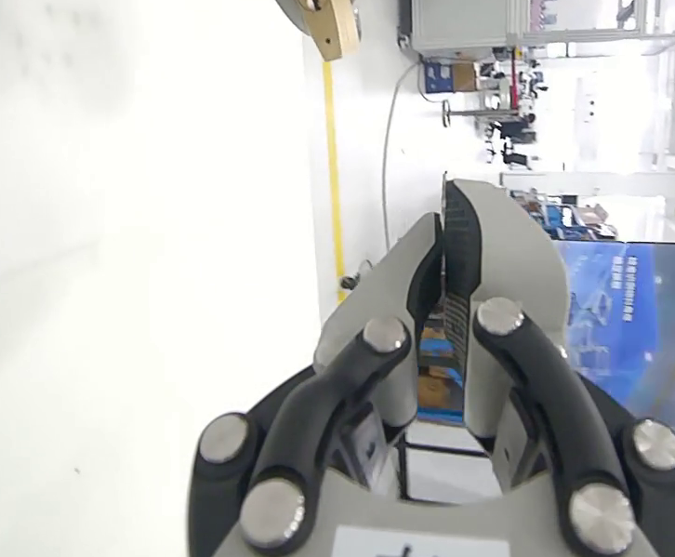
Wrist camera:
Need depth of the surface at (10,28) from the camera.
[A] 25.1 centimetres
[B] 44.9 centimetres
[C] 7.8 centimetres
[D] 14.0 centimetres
A
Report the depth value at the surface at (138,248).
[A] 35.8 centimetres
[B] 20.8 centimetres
A
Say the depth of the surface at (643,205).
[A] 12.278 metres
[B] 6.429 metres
B
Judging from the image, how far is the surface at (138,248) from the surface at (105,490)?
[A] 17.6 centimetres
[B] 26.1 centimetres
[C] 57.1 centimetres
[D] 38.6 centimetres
A
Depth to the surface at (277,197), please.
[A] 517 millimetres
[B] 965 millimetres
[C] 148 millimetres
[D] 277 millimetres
A
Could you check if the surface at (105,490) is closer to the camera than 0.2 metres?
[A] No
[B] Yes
A
